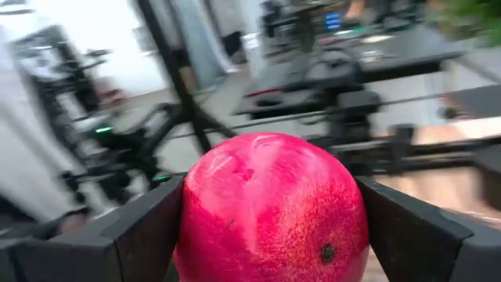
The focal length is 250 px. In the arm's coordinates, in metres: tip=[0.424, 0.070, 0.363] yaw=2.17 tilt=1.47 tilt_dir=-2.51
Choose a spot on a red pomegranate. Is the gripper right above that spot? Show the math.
Red pomegranate: at (274, 218)
Spot straight below the gripper: (273, 185)
Offset right in the image ≈ 0.000 m
Offset up in the image ≈ -0.030 m
Image right, in the arm's axes = (cos(yaw), sin(yaw)) = (cos(2.17), sin(2.17)) = (-0.564, 0.826)
Image up, in the arm's axes = (-sin(yaw), cos(yaw)) = (-0.826, -0.564)
Move = offset right · image right + offset up · image up = 0.000 · (-0.564, 0.826) + (-0.030) · (-0.826, -0.564) = (0.025, 0.017) m
Goal = tip + move = (0.424, 0.070) + (0.025, 0.017) = (0.449, 0.087) m
Distance to move = √(0.025² + 0.017²) = 0.030 m
Lined up (within 0.02 m)? 0.030 ≥ 0.02, so no
